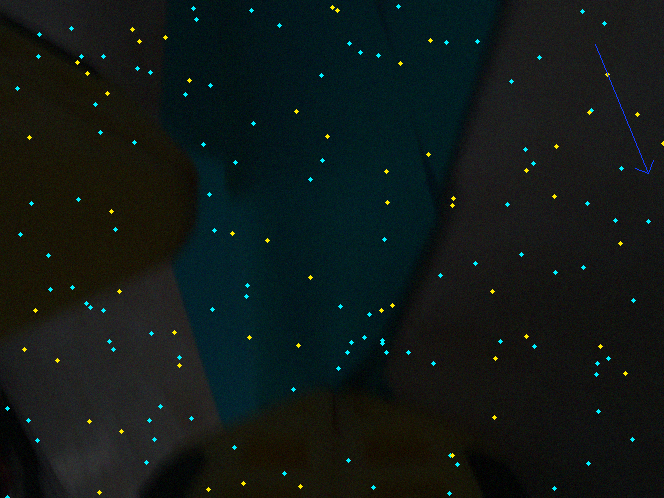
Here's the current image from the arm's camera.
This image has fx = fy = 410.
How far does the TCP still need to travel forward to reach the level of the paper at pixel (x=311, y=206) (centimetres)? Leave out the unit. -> 1.1
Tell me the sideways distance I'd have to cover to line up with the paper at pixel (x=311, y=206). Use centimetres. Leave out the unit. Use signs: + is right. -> -0.5
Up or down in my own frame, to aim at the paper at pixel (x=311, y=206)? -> up
